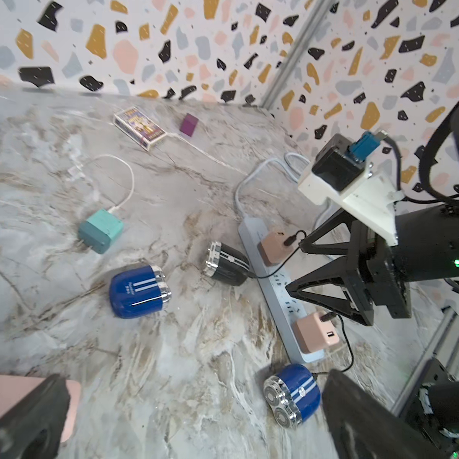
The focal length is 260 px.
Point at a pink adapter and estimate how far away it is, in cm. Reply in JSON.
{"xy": [271, 249], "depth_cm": 39.5}
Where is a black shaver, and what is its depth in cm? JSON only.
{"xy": [225, 263], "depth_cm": 37.3}
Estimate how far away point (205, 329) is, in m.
0.342
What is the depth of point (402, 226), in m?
0.222
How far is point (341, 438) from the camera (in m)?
0.082
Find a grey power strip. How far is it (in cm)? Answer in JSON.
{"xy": [271, 301], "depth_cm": 39.5}
